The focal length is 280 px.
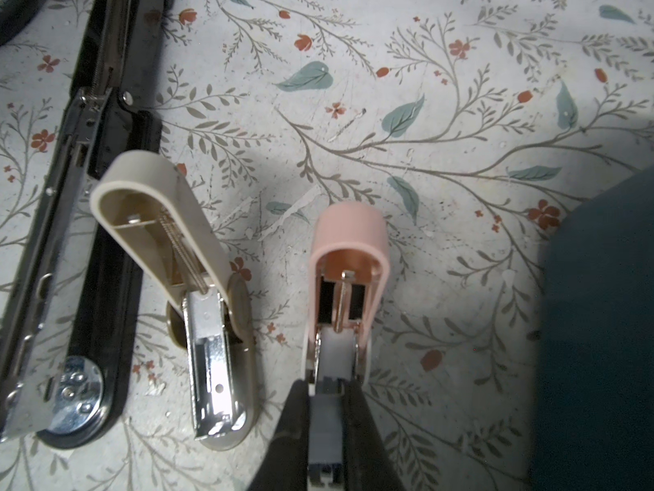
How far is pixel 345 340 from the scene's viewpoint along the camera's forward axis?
0.104m

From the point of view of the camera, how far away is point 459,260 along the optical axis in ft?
0.459

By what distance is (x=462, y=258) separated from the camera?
0.460 ft

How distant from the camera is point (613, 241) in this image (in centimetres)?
9.5

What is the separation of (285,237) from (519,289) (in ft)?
0.392

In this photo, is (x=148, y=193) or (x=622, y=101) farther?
(x=622, y=101)

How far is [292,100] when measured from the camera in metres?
0.160

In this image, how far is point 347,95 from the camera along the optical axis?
16.1 centimetres

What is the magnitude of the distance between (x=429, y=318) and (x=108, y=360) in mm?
147

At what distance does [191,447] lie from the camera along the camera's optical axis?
0.403 feet

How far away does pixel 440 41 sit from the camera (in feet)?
0.553

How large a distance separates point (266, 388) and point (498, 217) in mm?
141

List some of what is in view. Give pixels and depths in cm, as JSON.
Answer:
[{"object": "grey strip", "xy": [322, 424], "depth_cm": 7.7}]

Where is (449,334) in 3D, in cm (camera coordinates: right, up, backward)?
(5.8, -4.0, -13.3)

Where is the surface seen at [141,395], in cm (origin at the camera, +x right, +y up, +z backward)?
(-8.4, -6.4, -12.7)

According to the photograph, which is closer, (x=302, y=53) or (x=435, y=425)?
(x=435, y=425)

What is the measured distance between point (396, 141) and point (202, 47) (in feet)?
0.430

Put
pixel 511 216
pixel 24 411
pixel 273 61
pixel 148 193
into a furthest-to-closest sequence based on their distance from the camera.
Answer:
pixel 273 61, pixel 511 216, pixel 24 411, pixel 148 193
